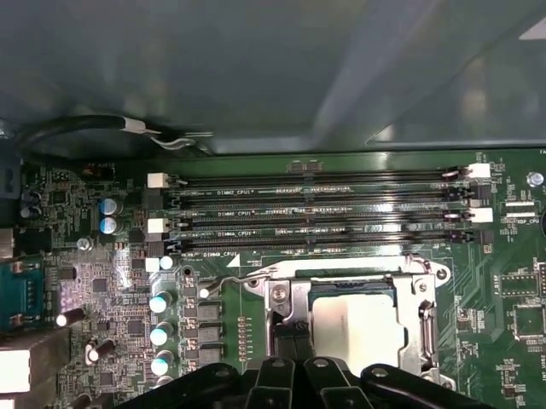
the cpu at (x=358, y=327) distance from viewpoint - 0.159 m
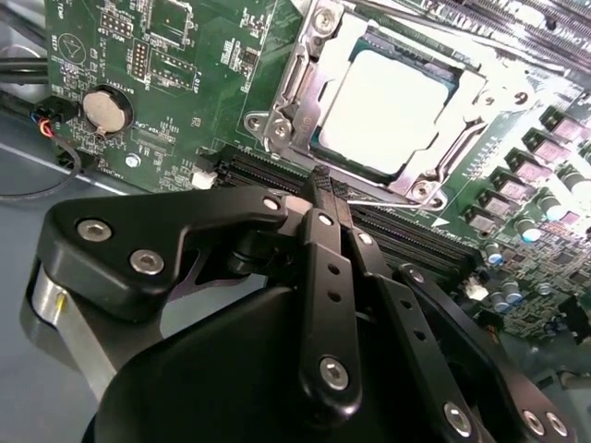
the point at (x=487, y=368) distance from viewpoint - 0.089 m
